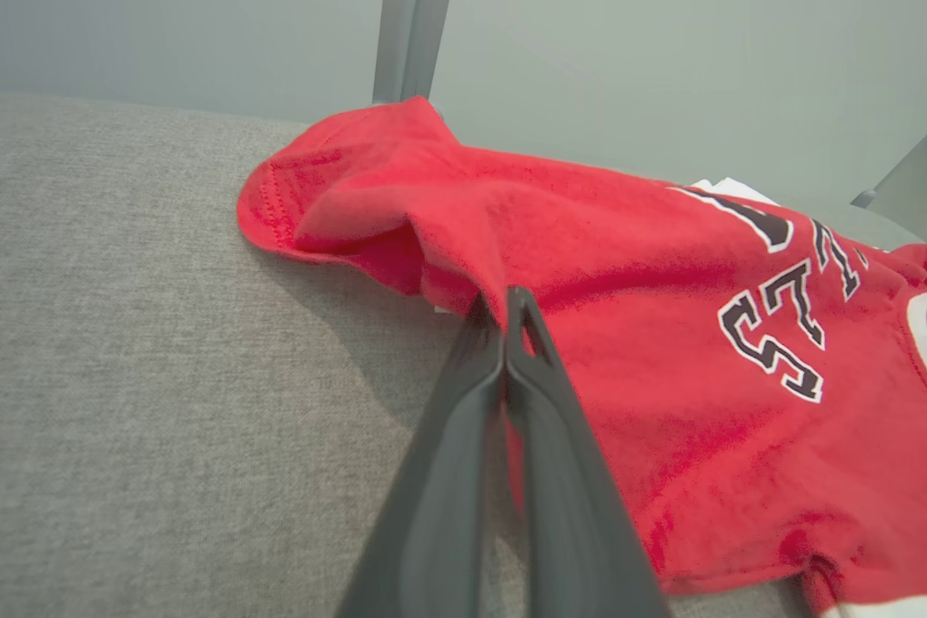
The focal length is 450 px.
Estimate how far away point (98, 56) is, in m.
0.421
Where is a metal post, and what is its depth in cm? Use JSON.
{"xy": [411, 26], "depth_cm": 48.7}
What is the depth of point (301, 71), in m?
0.484
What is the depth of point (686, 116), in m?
0.651
